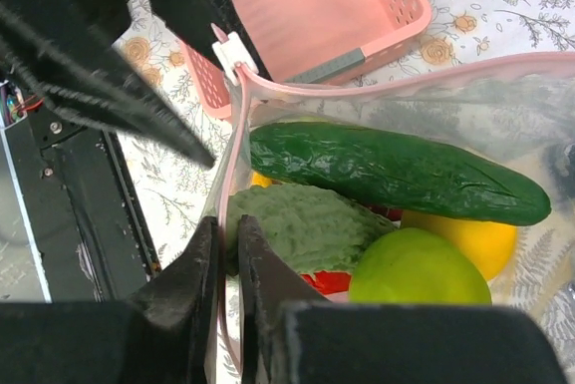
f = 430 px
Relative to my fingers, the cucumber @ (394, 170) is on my right.
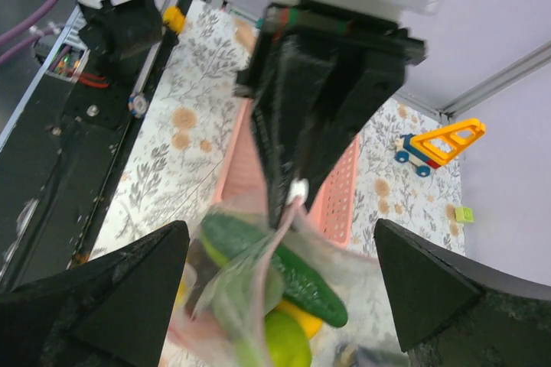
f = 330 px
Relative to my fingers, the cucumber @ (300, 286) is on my right.
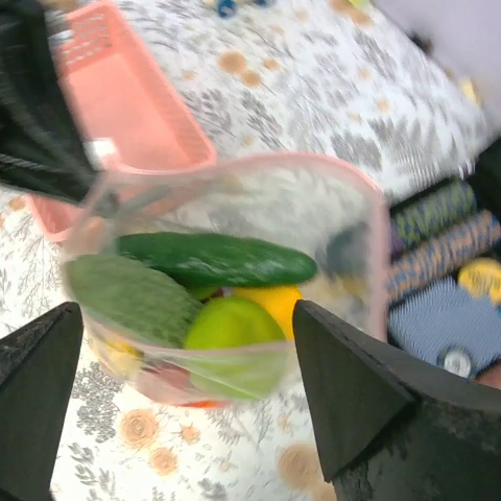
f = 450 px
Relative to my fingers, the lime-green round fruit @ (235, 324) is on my right.
